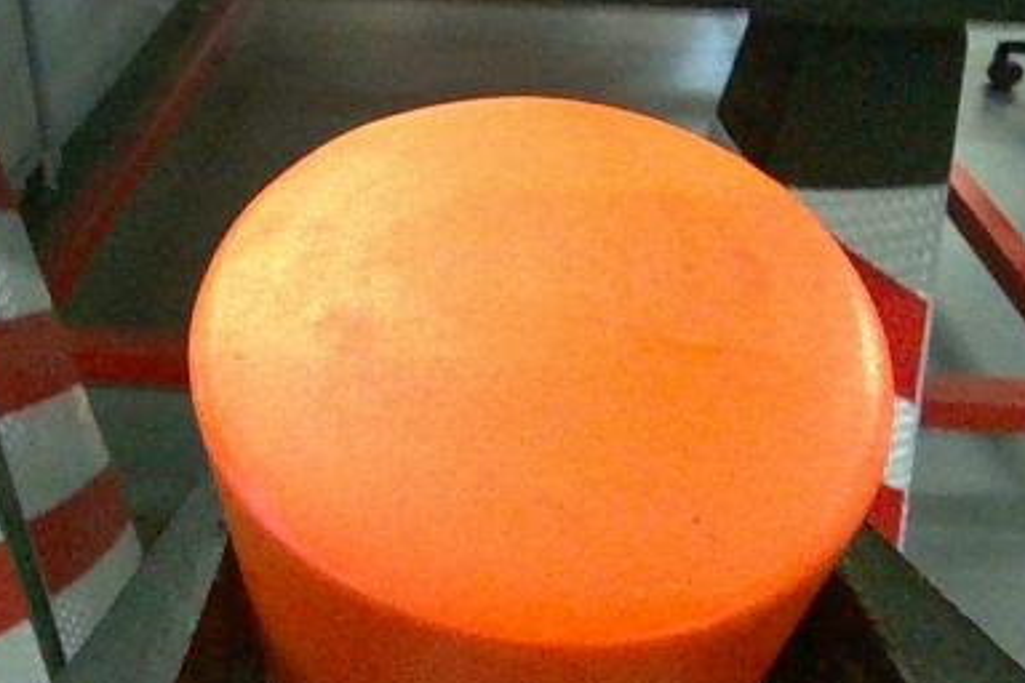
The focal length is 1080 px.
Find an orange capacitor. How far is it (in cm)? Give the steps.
Pixel: (543, 377)
Edges: (220, 485), (876, 485)
Apparent size = 876 - 220 = 656 px
Actual size ~ 4.0 cm
Depth = focal length * actual size / apparent size = 1080 * 4.0 / 656 = 6.6 cm
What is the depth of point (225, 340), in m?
0.068
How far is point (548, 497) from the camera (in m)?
0.062
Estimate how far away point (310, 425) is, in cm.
6.5
